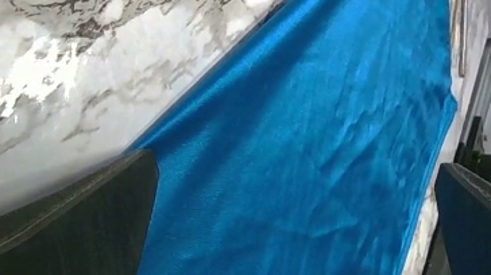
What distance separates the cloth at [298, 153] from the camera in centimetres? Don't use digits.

Twenty-five centimetres.

